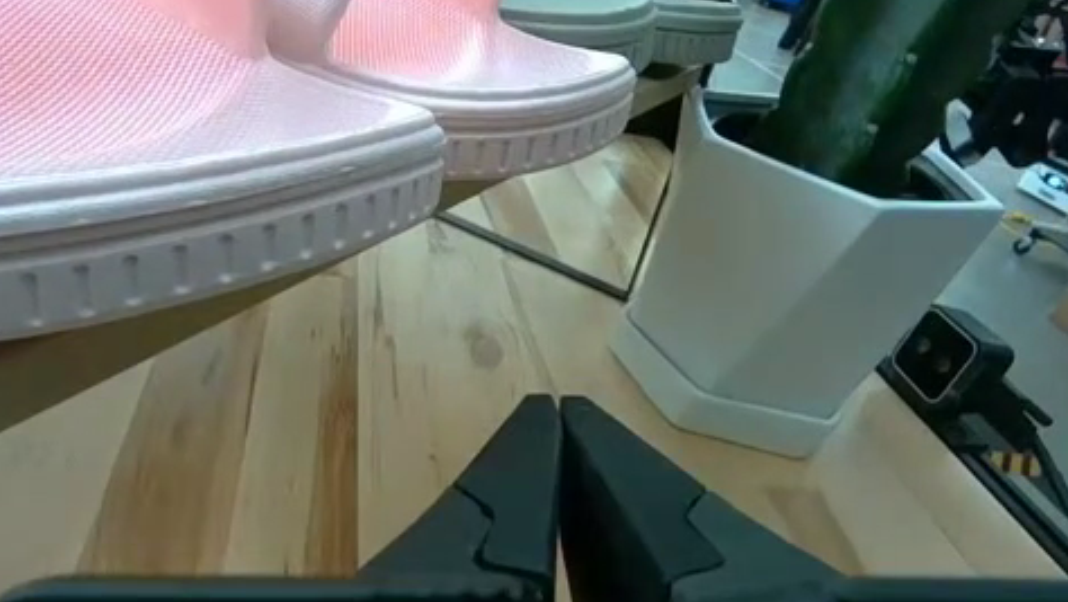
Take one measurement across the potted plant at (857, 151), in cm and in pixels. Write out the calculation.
Real size ≈ 13.4 cm
Edges: (689, 101), (984, 190)
Size in pixels = √((984 - 689)² + (190 - 101)²) = 308 px
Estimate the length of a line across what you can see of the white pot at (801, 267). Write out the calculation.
Real size ≈ 12.2 cm
Edges: (655, 240), (919, 319)
Size in pixels = √((919 - 655)² + (319 - 240)²) = 276 px
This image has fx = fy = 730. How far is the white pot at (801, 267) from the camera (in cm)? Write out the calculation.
Distance = focal length × real size / size in pixels = 730 × 12.2 / 276 = 32.3 cm
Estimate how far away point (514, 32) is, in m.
0.21
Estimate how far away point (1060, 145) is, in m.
2.97
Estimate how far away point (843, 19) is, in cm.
30.5
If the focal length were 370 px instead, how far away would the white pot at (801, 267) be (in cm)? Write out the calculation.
Distance = focal length × real size / size in pixels = 370 × 12.2 / 276 = 16.4 cm
